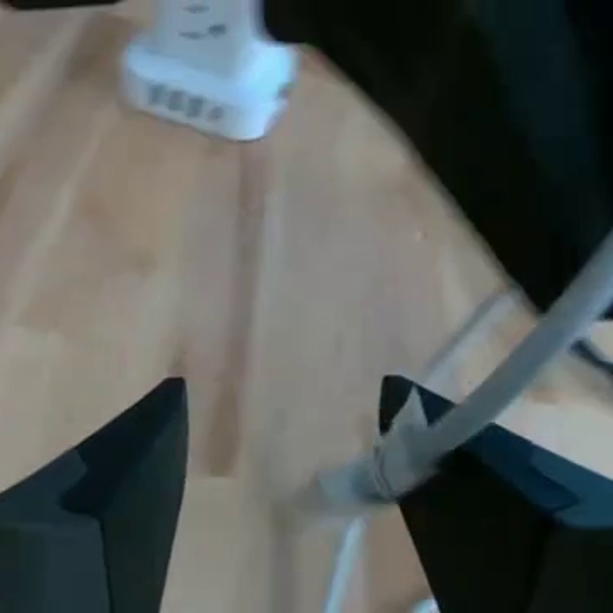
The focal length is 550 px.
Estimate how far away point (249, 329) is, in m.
0.219
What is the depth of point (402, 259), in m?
0.263
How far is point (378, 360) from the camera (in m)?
0.222
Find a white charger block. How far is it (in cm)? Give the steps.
Location: (208, 75)
Endpoints: (138, 37), (289, 85)
Size in pixels = sqrt((289 - 138)^2 + (85 - 37)^2) = 158 px
True size ≈ 8.7 cm
Depth = focal length * true size / size in pixels = 550 * 8.7 / 158 = 30.3 cm
